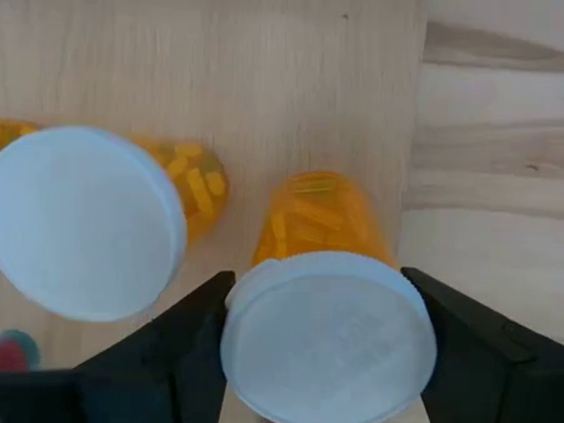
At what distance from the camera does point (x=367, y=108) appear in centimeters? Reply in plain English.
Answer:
It's 14.6 cm away.
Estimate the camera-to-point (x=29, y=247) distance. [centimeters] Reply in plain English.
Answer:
Depth: 8.5 cm.
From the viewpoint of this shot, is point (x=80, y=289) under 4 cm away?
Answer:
no
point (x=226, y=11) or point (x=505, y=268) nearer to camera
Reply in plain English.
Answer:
Point (x=226, y=11) is closer to the camera.
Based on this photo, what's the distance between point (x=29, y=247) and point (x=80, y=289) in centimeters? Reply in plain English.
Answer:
About 1.4 cm apart.
